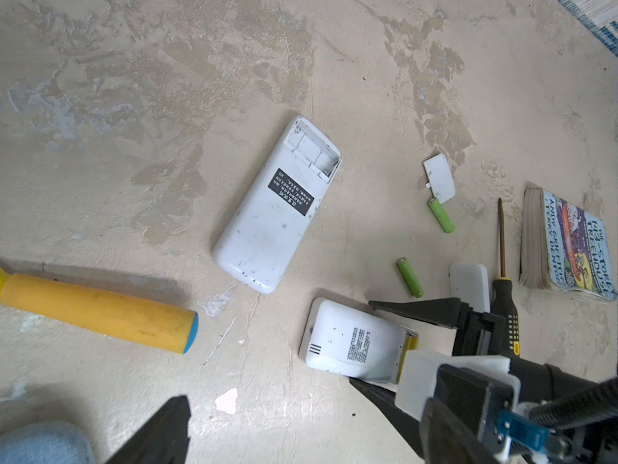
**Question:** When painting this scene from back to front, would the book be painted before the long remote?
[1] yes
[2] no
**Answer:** 1

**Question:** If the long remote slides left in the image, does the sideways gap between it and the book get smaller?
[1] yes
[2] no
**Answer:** 2

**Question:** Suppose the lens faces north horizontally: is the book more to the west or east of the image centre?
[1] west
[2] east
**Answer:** 2

